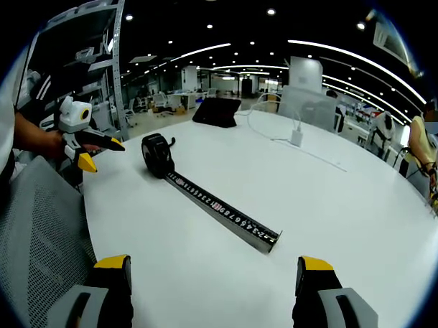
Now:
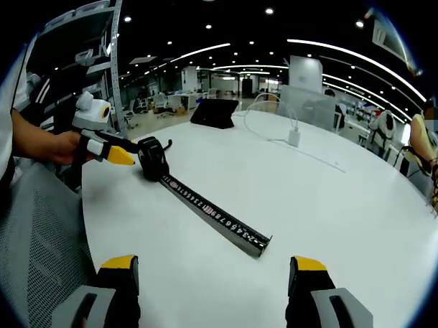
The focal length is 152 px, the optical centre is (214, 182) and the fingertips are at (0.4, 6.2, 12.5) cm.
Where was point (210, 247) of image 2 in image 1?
[219, 244]
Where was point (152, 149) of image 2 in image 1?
[158, 146]
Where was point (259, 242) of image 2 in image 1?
[269, 238]
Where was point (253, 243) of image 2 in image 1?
[263, 239]
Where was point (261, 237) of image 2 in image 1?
[271, 233]
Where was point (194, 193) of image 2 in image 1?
[202, 190]
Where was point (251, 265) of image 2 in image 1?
[260, 261]
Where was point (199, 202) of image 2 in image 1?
[207, 198]
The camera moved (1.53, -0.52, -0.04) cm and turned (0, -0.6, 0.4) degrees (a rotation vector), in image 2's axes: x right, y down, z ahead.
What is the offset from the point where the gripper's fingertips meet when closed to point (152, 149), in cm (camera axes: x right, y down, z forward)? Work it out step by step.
Match in image 1: (158, 146)
Lens distortion: small
With the camera's turn undone = (158, 146) rotated by (0, 0.6, -0.4) degrees = (160, 147)
Shift in x = 160 − 152 = 8 px, too small to triangulate
Estimated depth ≈ 28.0 cm
Right of the camera ≈ -12.4 cm
Down from the camera ≈ -6.6 cm
From the fingertips = (right, down, depth) − fingertips = (-12.4, -6.6, 28.0) − (0.4, 6.2, 12.5) = (-12.8, -12.8, 15.5) cm
Is that point where the fingertips would close? no
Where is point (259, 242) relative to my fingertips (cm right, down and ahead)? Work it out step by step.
Match in image 1: (269, 238)
Lens distortion: too large to triangulate
Estimated depth ≈ 17.1 cm
Right of the camera ≈ 5.5 cm
Down from the camera ≈ 7.4 cm
From the fingertips = (right, down, depth) − fingertips = (5.5, 7.4, 17.1) − (0.4, 6.2, 12.5) = (5.1, 1.2, 4.6) cm
Is that point where the fingertips would close? no
